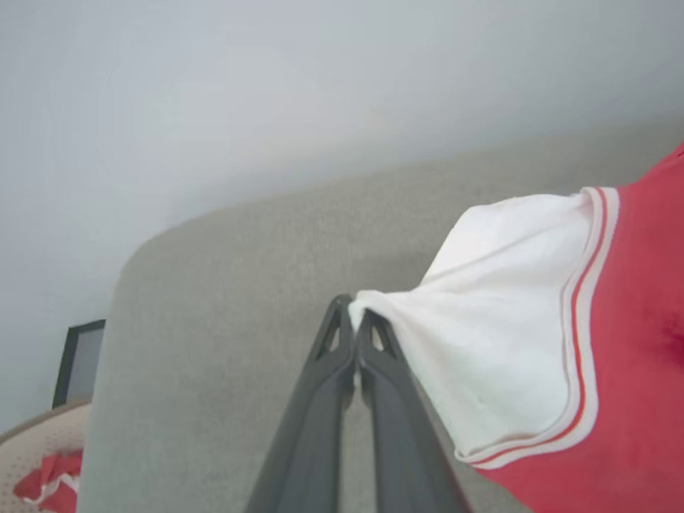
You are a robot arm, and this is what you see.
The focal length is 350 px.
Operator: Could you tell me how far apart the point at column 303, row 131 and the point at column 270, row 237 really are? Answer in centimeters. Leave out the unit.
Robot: 17.9
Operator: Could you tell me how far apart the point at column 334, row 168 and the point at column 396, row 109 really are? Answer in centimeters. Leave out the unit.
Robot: 12.9
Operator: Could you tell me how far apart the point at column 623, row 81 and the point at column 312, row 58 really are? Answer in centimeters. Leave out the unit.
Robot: 43.3
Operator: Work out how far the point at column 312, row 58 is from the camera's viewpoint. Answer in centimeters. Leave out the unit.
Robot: 40.1
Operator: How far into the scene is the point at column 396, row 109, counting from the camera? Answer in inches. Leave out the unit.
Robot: 18.2
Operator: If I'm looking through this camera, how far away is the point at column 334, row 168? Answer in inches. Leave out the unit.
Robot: 21.1
